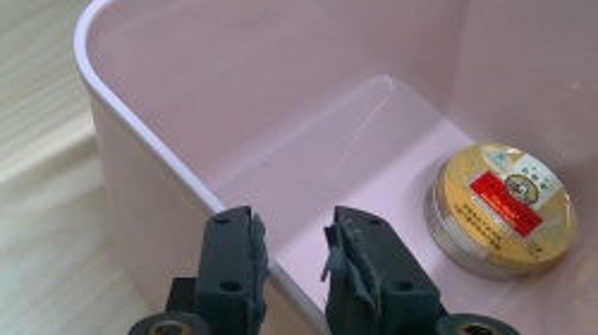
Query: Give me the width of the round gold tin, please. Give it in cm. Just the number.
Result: 6.7
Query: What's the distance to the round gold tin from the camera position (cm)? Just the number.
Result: 24.6
